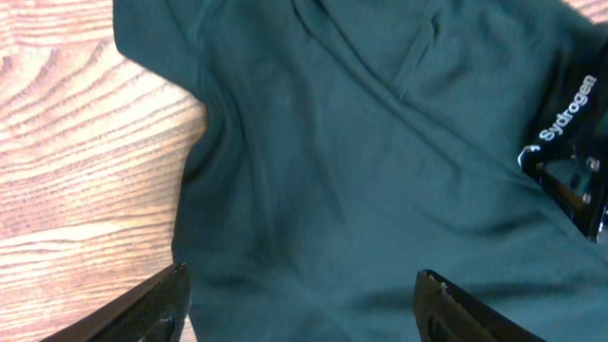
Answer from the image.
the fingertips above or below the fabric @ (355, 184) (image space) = below
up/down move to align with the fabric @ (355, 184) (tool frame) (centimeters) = down 5
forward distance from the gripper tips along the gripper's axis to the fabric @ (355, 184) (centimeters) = 15
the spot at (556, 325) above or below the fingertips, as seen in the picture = below
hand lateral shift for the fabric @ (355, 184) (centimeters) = right 4
